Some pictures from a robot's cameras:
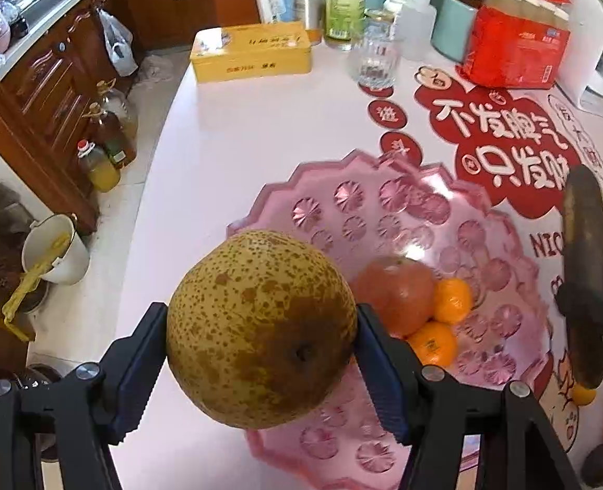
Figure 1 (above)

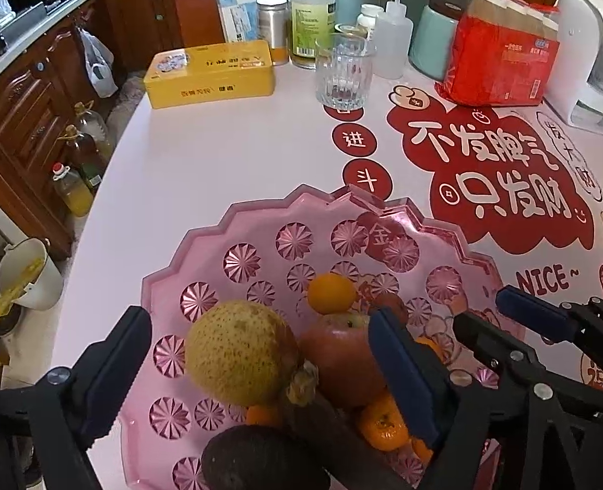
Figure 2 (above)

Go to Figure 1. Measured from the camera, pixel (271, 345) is 8.5cm away.
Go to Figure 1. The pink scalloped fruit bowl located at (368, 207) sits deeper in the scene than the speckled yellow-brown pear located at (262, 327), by 20.7cm.
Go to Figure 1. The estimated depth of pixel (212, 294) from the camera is 8.9cm.
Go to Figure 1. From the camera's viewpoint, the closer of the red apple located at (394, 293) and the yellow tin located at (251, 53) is the red apple.
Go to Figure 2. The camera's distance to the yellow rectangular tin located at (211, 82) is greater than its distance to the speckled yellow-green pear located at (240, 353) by 23.0cm.
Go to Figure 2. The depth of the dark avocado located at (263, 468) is 13.5cm.
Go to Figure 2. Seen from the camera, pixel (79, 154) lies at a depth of 107.1cm.
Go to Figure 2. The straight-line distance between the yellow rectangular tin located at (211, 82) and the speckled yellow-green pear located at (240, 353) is 37.3cm.
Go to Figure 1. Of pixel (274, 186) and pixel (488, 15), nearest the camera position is pixel (274, 186).
